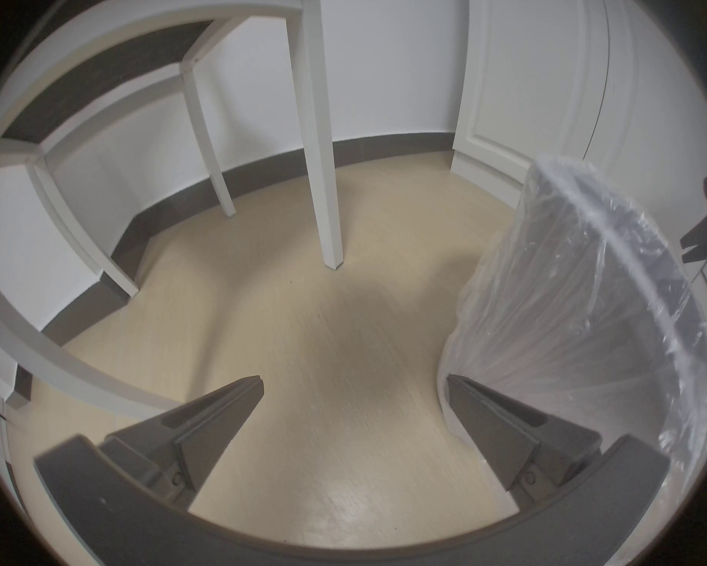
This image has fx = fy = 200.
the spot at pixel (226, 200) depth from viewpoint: 45 cm
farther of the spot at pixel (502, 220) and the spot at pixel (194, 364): The spot at pixel (502, 220)
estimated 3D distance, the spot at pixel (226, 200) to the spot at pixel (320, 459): 58 cm
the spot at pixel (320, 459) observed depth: 17 cm
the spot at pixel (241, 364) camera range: 24 cm
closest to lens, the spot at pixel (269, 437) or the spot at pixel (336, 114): The spot at pixel (269, 437)
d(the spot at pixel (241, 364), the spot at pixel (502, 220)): 67 cm
